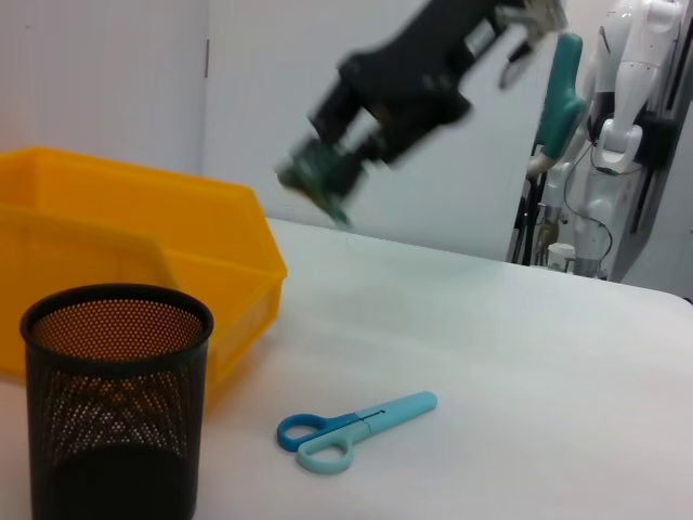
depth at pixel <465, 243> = 810 mm.
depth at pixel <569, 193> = 1971 mm.
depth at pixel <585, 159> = 1872 mm.
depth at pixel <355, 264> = 714 mm.
